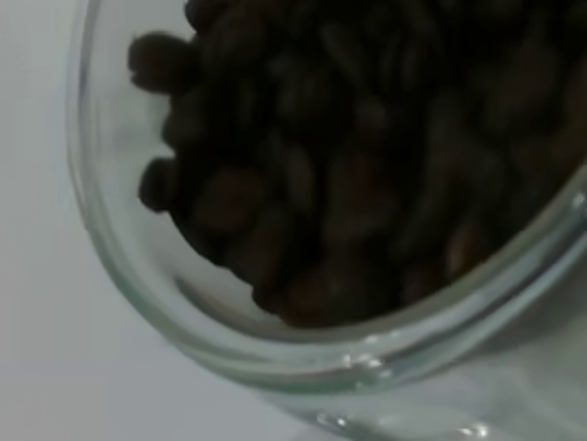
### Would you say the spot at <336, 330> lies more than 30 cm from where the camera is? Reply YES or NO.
NO

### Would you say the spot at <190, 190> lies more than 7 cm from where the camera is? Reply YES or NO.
YES

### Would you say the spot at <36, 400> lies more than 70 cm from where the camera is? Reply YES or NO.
NO

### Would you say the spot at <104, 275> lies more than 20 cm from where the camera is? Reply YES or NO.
YES

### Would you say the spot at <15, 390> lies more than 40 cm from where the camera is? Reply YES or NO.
NO

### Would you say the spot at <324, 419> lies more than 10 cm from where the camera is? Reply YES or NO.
YES

